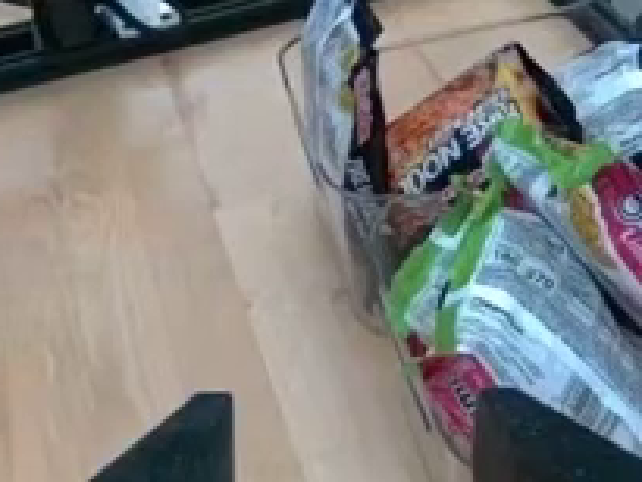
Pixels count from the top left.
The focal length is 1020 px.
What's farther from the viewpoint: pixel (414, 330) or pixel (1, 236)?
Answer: Pixel (1, 236).
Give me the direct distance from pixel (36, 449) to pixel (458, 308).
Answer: About 24.3 centimeters.
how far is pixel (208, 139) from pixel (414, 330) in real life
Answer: About 32.6 centimeters.
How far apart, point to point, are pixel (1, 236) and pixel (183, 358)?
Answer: About 17.5 centimeters.
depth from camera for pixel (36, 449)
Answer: About 50.7 centimeters.
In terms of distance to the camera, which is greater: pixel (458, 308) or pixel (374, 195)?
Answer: Pixel (374, 195).
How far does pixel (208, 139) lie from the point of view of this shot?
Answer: About 70.1 centimeters.
